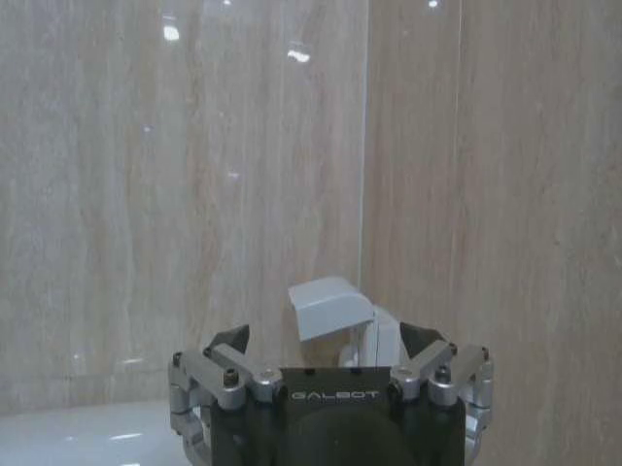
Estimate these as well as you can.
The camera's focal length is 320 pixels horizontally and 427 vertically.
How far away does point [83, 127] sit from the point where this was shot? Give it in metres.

about 0.432 metres

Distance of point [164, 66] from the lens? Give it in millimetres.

about 456 millimetres

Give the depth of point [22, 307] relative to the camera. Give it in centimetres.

about 40.7 centimetres

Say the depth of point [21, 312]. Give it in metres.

about 0.407 metres

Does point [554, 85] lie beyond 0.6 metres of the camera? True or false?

false

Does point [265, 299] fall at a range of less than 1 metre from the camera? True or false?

true

